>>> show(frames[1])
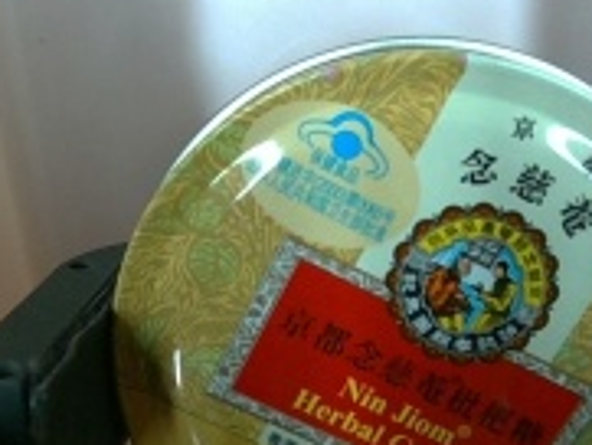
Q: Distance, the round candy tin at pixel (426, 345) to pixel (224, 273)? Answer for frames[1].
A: My estimate is 2.2 centimetres.
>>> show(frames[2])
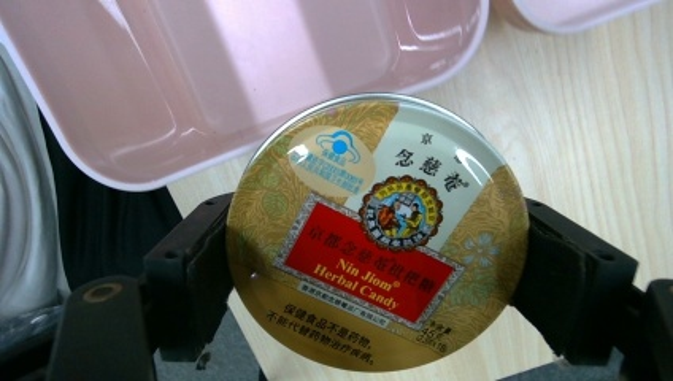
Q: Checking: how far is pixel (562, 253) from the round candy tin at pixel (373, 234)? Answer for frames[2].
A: I get 3.6 centimetres.
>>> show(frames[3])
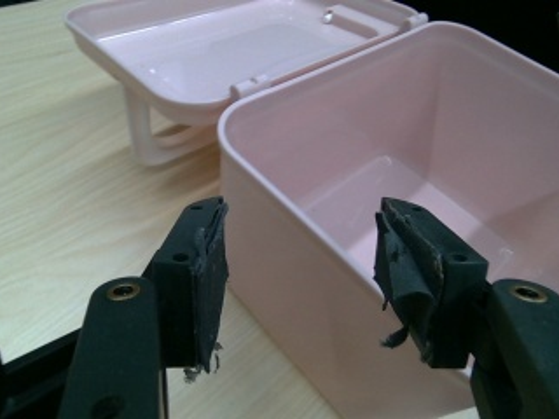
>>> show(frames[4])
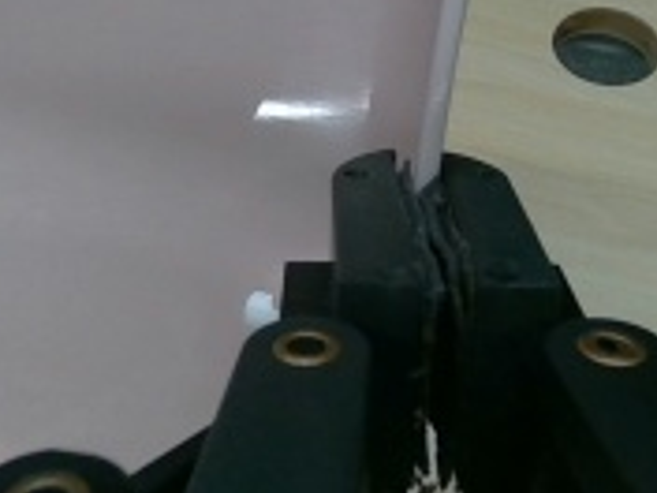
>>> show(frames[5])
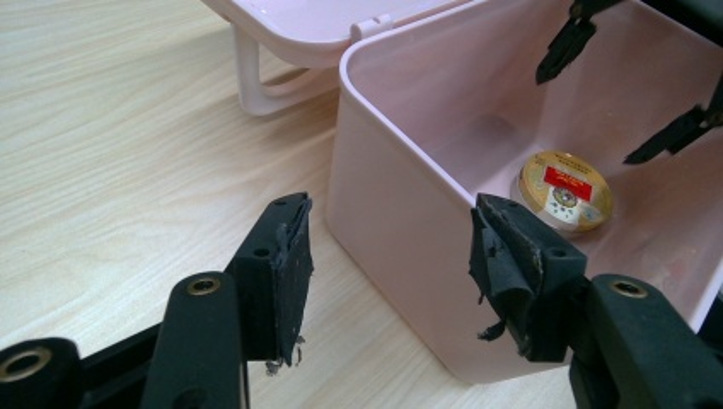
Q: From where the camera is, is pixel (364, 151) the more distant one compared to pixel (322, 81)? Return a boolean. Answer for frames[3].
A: True
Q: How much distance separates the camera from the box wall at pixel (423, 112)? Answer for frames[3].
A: It's 31.3 centimetres away.
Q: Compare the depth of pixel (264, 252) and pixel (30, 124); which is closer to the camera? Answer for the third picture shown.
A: Pixel (264, 252).
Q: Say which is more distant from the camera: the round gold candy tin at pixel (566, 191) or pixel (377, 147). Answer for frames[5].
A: That's the round gold candy tin at pixel (566, 191).
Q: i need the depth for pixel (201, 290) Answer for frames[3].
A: About 7.8 centimetres from the camera.
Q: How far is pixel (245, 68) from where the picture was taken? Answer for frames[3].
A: Looks like 27.3 centimetres.
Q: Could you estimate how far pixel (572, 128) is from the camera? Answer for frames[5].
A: About 30.0 centimetres from the camera.
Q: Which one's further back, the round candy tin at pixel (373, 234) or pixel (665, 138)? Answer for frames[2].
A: Looks like pixel (665, 138).
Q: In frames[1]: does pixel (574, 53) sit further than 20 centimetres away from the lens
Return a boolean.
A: False
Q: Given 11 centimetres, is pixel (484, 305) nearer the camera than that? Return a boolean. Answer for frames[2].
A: True
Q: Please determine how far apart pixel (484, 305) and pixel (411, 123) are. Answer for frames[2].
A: I get 4.3 centimetres.
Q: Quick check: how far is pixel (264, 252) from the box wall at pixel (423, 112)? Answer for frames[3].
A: Around 20.6 centimetres, point to point.
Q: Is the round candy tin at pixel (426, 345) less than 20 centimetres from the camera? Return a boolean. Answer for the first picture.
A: True
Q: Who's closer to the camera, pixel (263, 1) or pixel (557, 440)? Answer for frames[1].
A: It's pixel (557, 440).
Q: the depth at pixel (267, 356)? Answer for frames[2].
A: Depth: 30.1 centimetres.
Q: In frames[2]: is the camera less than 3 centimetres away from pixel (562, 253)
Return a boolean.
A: False
